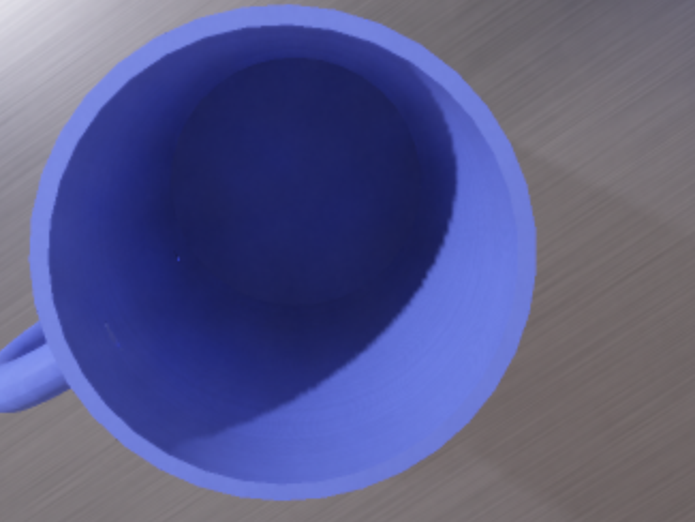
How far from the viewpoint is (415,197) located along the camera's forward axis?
9.19 inches

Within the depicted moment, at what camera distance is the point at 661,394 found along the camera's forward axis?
256mm

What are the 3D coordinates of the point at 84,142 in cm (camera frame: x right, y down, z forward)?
(-4.3, -1.9, 12.2)

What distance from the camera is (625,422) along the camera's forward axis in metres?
0.257

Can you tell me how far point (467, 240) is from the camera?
0.164 metres

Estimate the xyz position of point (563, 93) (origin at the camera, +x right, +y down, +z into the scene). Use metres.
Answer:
(0.066, -0.052, 0.233)

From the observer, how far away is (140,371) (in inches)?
5.76

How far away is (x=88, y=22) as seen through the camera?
0.221 meters

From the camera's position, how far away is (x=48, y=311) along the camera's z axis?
12.3 centimetres

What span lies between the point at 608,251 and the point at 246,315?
0.116 m

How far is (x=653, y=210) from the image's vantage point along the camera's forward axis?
0.794 ft

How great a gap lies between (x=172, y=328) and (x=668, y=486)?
0.182 meters
